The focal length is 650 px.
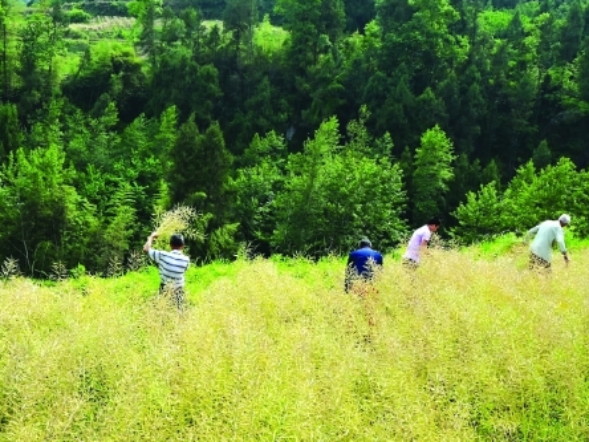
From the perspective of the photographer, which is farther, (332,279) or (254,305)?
(332,279)

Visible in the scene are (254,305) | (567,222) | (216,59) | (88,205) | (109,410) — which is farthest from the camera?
(216,59)

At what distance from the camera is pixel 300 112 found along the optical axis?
63141 millimetres

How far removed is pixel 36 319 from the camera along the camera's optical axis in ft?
25.3

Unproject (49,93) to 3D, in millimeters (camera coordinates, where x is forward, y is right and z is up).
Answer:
(55375, -21897, 11464)

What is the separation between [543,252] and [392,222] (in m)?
32.7

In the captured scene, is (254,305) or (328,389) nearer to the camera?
(328,389)

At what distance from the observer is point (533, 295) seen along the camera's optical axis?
9213 mm

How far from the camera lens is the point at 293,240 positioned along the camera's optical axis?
41.9m

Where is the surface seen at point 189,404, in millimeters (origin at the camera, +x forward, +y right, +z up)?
(5494, -904, -1550)

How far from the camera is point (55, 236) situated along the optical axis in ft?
116

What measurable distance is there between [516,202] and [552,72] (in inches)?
1033

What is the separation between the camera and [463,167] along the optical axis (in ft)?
181

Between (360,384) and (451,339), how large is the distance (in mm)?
1504

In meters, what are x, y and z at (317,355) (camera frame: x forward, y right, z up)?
(6.91, 0.20, -1.37)

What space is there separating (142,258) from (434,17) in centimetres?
6005

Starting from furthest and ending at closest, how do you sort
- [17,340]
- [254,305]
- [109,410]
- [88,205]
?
[88,205], [254,305], [17,340], [109,410]

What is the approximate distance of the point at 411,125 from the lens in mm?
58964

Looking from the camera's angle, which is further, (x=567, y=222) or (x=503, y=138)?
(x=503, y=138)

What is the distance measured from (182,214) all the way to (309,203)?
106 ft

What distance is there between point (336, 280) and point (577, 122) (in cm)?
5971

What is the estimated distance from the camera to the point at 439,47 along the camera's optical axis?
65293 mm

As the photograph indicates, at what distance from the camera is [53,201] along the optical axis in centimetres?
3484
